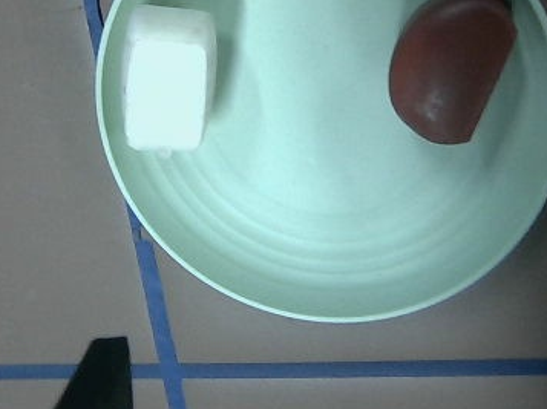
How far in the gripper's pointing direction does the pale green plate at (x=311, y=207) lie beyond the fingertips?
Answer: ~6.9 in
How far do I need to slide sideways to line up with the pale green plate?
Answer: left: 0.1 in
